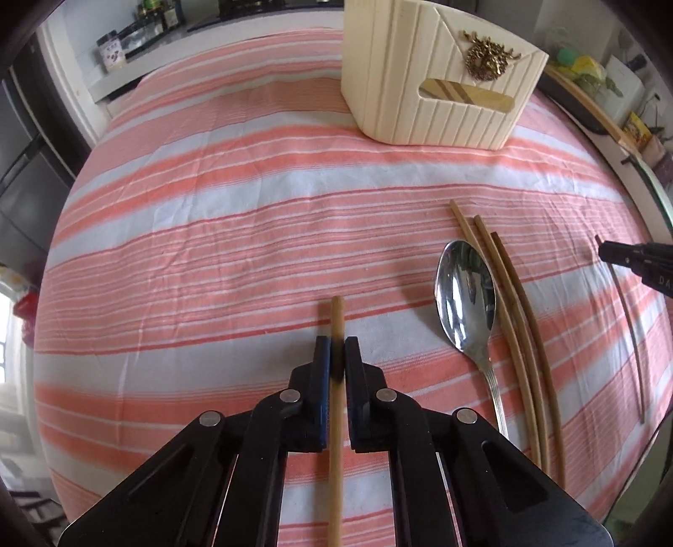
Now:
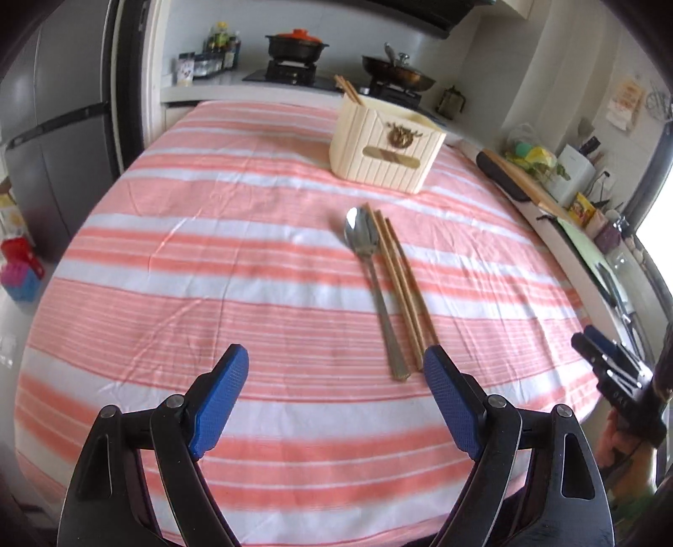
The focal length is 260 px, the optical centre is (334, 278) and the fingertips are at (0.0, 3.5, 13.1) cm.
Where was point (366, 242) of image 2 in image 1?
[482, 328]
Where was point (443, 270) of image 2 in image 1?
[574, 317]
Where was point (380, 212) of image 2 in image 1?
[480, 219]
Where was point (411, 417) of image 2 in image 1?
out of view
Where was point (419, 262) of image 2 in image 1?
[550, 322]
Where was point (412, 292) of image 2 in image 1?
[546, 400]
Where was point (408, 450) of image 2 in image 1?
out of view
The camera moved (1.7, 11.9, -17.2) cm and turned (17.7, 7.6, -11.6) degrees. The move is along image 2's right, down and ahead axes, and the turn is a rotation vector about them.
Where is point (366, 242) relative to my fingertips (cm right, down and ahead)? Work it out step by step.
Match in image 1: (482, 328)
Lens distortion: large, but it mostly cancels out here
Without the rotation = (482, 328) rotated by (-17.7, -7.6, 11.6) degrees = (433, 442)
Parallax in y = 442 - 242 = 200 px
Pixels from centre = 442 - 278 = 164 px
Depth = (focal length * move down - pixels from centre * move ahead) / parallax = (260 * 11.9 - 164 * (-17.2)) / 200 = (3094 - (-2820.8)) / 200 = 5914.8 / 200 = 29.6 cm
Right of the camera = (x - centre x) * depth / focal length = (366 - 334) * 29.6 / 260 = 3.6 cm
Down from the camera = (y - centre y) * depth / focal length = (242 - 278) * 29.6 / 260 = -4.1 cm
From the fingertips = (right, down, depth) - fingertips = (3.6, -4.1, 29.6) - (0.0, 3.5, 13.1) = (3.6, -7.6, 16.5) cm
Between the fingers? no
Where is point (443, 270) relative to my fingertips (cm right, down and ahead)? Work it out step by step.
Match in image 1: (574, 317)
Lens distortion: too large to triangulate
Depth: about 30.9 cm
Right of the camera: about 13.9 cm
Down from the camera: about -1.0 cm
From the fingertips = (right, down, depth) - fingertips = (13.9, -1.0, 30.9) - (0.0, 3.5, 13.1) = (13.9, -4.5, 17.8) cm
Between the fingers? no
